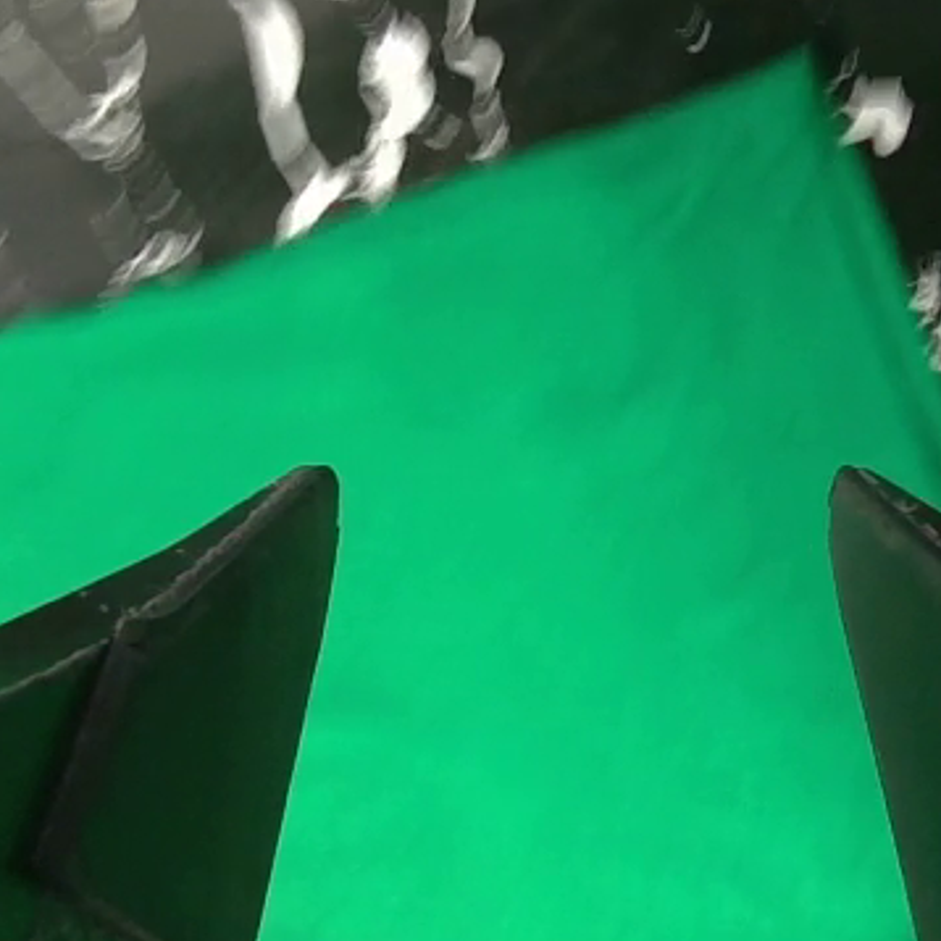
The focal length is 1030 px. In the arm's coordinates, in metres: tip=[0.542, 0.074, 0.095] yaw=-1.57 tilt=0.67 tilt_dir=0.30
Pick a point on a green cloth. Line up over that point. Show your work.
Green cloth: at (590, 374)
Spot straight below the gripper: (666, 365)
Offset right in the image ≈ -0.018 m
Offset up in the image ≈ -0.003 m
Image right, in the arm's axes = (cos(yaw), sin(yaw)) = (cos(-1.57), sin(-1.57)) = (0.001, -1.000)
Image up, in the arm's axes = (-sin(yaw), cos(yaw)) = (1.000, 0.001)
Move = offset right × image right + offset up × image up = -0.018 × (0.001, -1.000) + (-0.003) × (1.000, 0.001) = (-0.003, 0.018) m
Goal = tip + move = (0.542, 0.074) + (-0.003, 0.018) = (0.539, 0.092) m
Length of the move = √((-0.003)² + 0.018²) = 0.018 m
Lined up to begin with (within 0.02 m)? 0.018 < 0.02, so yes
